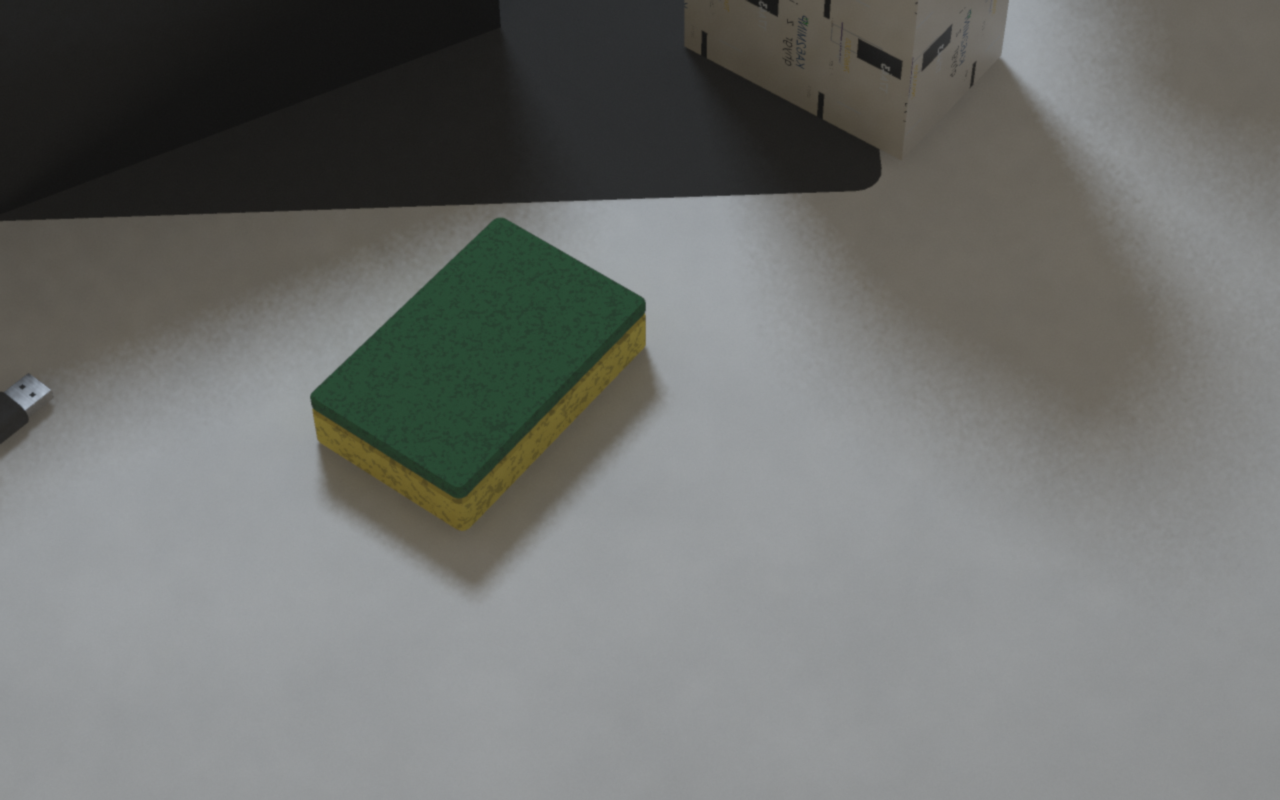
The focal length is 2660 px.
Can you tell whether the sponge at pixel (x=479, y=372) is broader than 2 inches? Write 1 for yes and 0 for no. 1
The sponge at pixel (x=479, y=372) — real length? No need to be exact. approximately 4 inches
